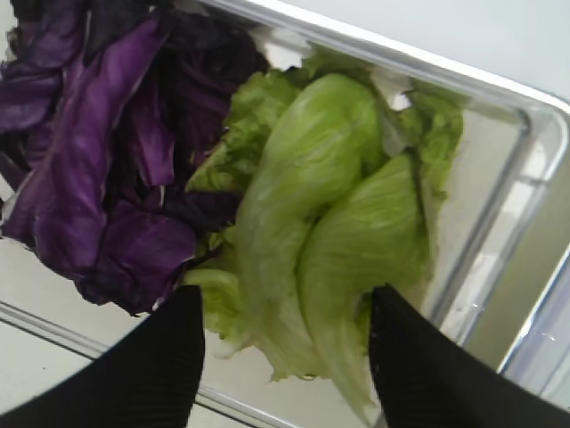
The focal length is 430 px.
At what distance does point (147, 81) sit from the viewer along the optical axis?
15.7 cm

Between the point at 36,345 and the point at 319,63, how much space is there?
8.02 inches

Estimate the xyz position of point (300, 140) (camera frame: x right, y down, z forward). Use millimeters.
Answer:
(4, -19, 137)

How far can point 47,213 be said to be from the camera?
0.17 meters

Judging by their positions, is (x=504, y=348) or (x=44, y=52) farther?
(x=504, y=348)

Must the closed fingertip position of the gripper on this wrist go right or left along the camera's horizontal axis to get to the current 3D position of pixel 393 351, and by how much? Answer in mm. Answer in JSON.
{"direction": "right", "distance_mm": 24}

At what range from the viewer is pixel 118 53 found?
15.2 centimetres

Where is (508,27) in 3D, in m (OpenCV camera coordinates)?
(0.079, -0.062, 0.156)

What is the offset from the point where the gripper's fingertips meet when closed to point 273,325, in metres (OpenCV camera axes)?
(-0.005, 0.014, 0.044)

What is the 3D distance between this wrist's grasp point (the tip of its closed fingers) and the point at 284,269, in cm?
3.6

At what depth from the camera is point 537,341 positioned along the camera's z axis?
0.19 meters

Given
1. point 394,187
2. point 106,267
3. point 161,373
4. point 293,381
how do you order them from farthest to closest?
1. point 293,381
2. point 106,267
3. point 394,187
4. point 161,373

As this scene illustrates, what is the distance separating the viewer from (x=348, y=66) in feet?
0.49

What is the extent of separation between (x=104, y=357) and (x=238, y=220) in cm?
8.1

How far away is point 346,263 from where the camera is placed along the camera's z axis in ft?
0.48

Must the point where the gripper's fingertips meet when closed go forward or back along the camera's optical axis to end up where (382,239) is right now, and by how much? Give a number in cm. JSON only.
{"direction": "forward", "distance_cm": 2.2}

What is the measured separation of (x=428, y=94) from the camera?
0.15 metres

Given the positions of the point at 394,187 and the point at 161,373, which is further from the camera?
the point at 394,187

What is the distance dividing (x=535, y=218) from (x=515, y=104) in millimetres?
44

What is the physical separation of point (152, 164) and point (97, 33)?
0.160 ft

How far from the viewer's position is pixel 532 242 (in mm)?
169

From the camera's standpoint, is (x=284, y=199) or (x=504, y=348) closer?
(x=284, y=199)

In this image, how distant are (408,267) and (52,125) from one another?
5.65 inches

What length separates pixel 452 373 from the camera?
0.250ft

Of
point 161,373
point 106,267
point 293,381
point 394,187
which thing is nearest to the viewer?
point 161,373

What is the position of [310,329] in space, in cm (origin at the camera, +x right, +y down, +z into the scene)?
(0.8, 4.7, 16.0)

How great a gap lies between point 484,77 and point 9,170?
7.31 inches
